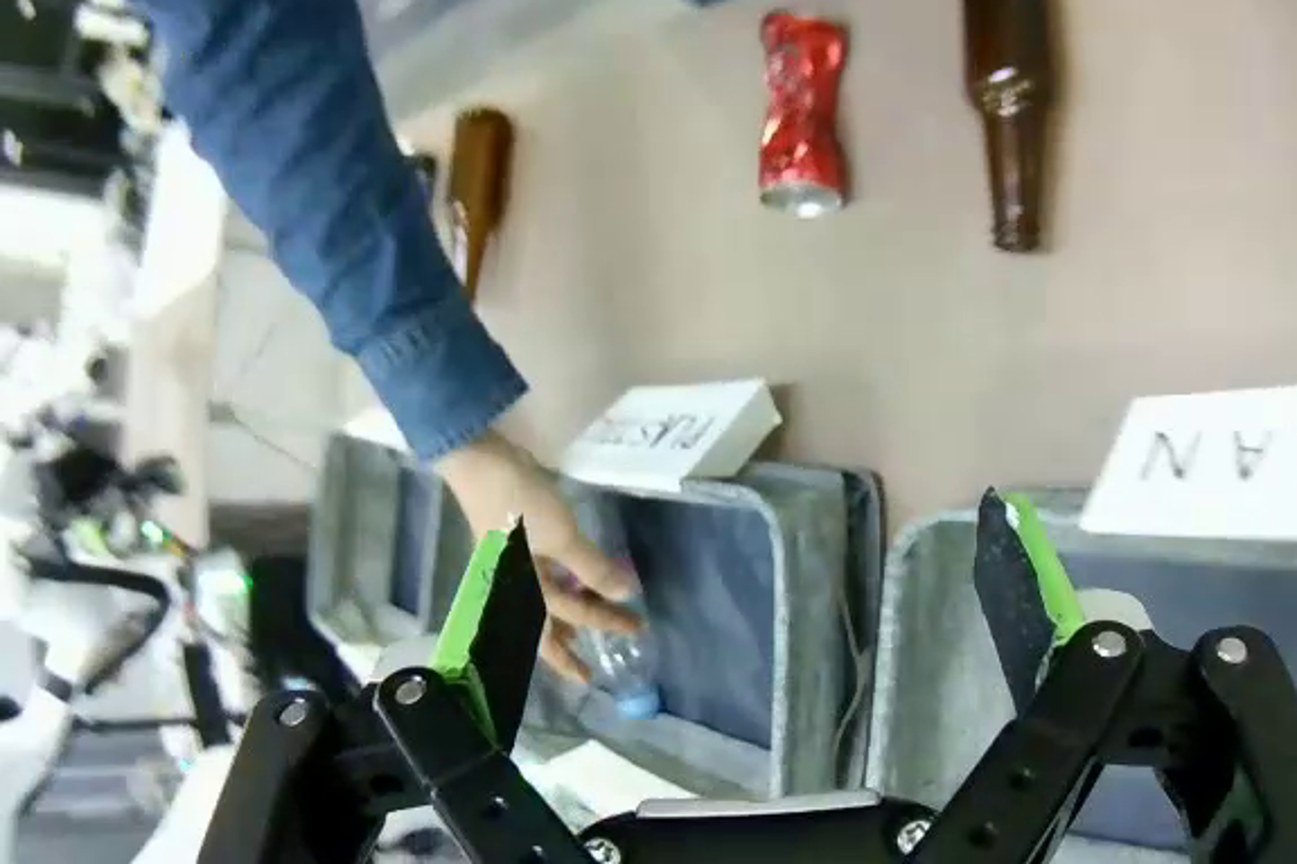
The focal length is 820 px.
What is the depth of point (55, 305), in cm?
353.3
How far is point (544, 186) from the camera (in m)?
0.725
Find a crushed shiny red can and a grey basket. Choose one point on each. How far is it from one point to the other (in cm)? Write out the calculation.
Crushed shiny red can: pixel (804, 170), depth ~ 48.3 cm
Grey basket: pixel (939, 707), depth ~ 38.9 cm
Offset in the image plane ~ 29.9 cm
Depth offset = 48.3 - 38.9 = 9.4 cm
Straight-line distance = sqrt(offset in the image plane**2 + depth offset**2) = sqrt(29.9**2 + 9.4**2) = 31.3 cm
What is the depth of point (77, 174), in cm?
355.3
